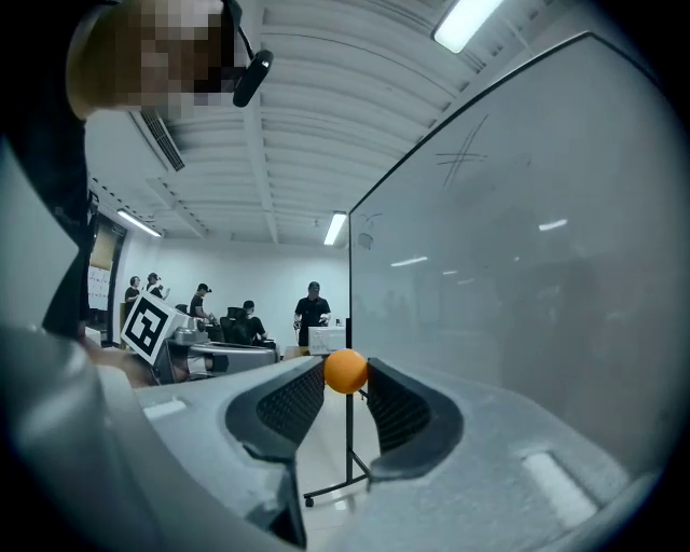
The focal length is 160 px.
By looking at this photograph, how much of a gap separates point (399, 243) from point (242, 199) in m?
2.924

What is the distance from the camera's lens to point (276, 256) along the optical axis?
11.972 feet

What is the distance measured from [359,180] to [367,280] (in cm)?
196.8

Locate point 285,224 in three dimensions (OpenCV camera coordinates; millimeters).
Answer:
(-1284, -1120, 3239)

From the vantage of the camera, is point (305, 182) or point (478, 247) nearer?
point (478, 247)

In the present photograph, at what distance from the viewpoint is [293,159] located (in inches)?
66.29

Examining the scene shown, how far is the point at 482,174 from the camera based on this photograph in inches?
10.60

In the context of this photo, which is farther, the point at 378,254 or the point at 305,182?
the point at 305,182

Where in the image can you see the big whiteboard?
[519, 268]

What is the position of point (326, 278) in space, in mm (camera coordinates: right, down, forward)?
(-475, 21, 3859)

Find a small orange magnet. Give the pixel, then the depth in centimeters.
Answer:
(346, 369), 9.8 centimeters

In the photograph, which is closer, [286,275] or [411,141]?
[411,141]

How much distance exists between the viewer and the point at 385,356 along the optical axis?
0.521 metres

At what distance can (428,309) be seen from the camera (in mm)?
397

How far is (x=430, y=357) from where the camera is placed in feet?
1.208

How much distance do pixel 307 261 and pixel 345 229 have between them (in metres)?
1.182

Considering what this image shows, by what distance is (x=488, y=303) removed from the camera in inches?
10.36

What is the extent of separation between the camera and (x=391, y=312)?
0.523 meters

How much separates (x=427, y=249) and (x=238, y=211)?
11.160 feet
